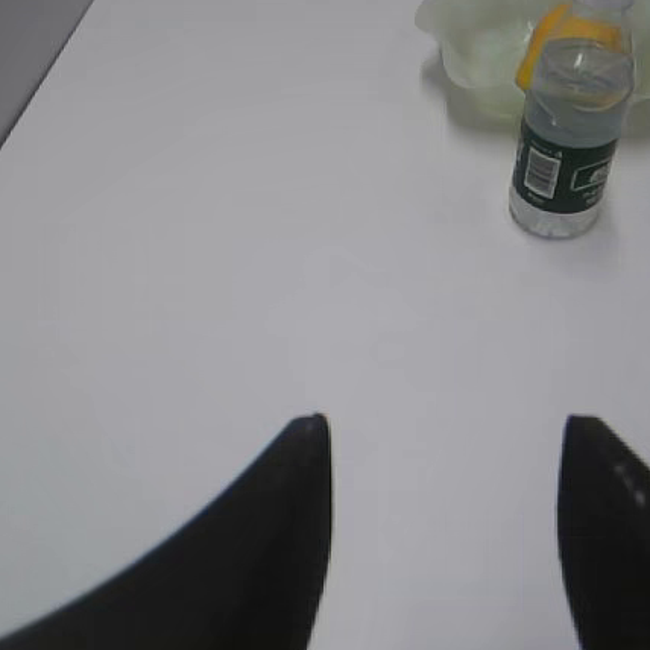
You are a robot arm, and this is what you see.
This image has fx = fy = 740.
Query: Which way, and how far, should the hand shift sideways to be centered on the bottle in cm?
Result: Estimate: 7.6 cm right.
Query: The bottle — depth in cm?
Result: Depth: 40.5 cm.
